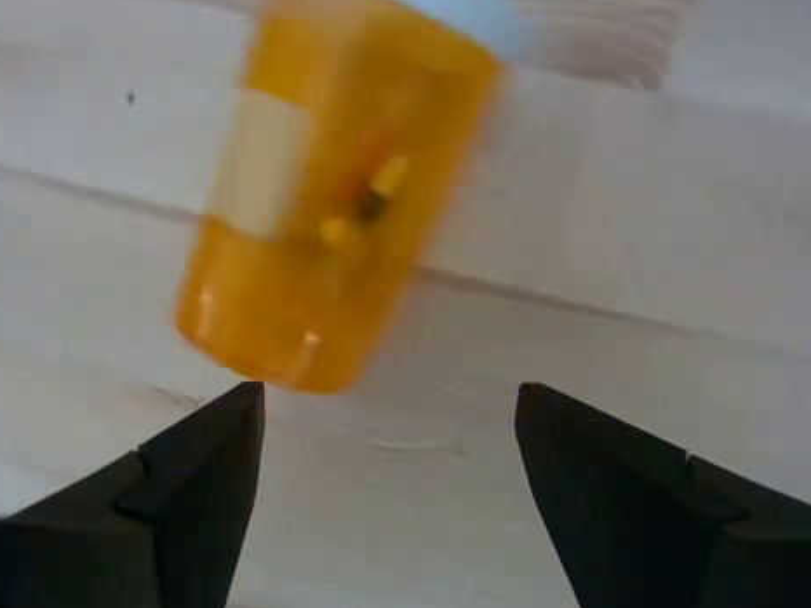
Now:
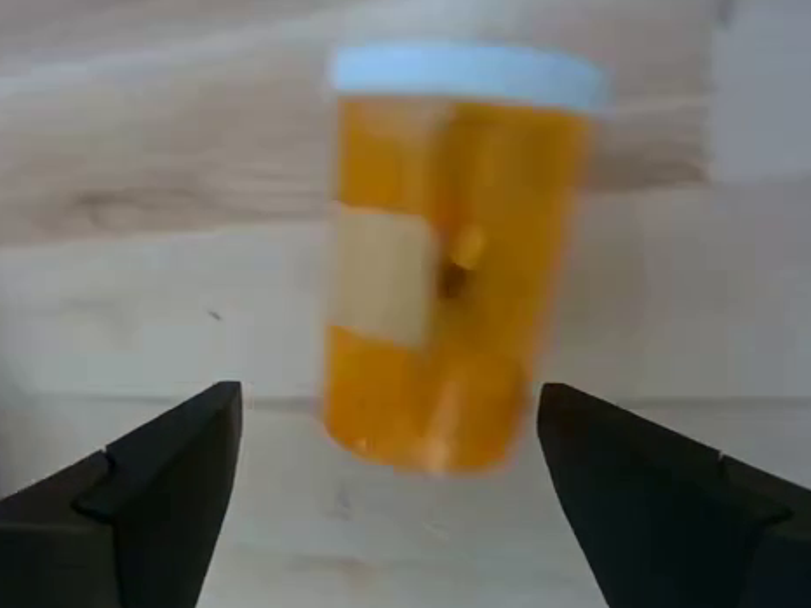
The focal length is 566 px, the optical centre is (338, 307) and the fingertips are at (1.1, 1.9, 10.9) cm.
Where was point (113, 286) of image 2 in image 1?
[18, 35]
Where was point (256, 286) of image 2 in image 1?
[179, 79]
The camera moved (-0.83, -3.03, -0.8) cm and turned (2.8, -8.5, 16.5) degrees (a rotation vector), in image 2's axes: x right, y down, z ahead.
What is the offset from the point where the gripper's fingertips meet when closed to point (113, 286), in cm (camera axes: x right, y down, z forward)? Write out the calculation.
Same point in image 1: (18, 35)
Lens distortion: small
Without the rotation = (18, 35) rotated by (-2.8, 8.5, -16.5) degrees = (72, 167)
Disparity in y = 167 - 286 = -119 px
Pixels from centre = 167 - 307 = -140 px
Depth = (focal length × move down - pixels from centre × move ahead) / disparity = (566 × (-3.03) - (-140) × (-0.8)) / (-119) = (-1714.98 - 112) / (-119) = -1826.98 / (-119) = 15.4 cm
Right of the camera = (x - centre x) × depth / focal length = (113 - 338) × 15.4 / 566 = -6.1 cm
Down from the camera = (y - centre y) × depth / focal length = (286 - 307) × 15.4 / 566 = -0.6 cm
From the fingertips = (right, down, depth) - fingertips = (-6.1, -0.6, 15.4) - (1.1, 1.9, 10.9) = (-7.2, -2.5, 4.5) cm
Between the fingers? no
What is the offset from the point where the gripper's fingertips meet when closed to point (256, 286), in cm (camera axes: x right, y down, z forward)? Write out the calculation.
Same point in image 1: (179, 79)
Lens distortion: small
Without the rotation = (179, 79) rotated by (-2.8, 8.5, -16.5) degrees = (217, 158)
Disparity in y = 158 - 286 = -128 px
Pixels from centre = 158 - 307 = -149 px
Depth = (focal length × move down - pixels from centre × move ahead) / disparity = (566 × (-3.03) - (-149) × (-0.8)) / (-128) = (-1714.98 - 119.2) / (-128) = -1834.18 / (-128) = 14.3 cm
Right of the camera = (x - centre x) × depth / focal length = (256 - 338) × 14.3 / 566 = -2.1 cm
Down from the camera = (y - centre y) × depth / focal length = (286 - 307) × 14.3 / 566 = -0.5 cm
From the fingertips = (right, down, depth) - fingertips = (-2.1, -0.5, 14.3) - (1.1, 1.9, 10.9) = (-3.2, -2.4, 3.4) cm
Between the fingers? no
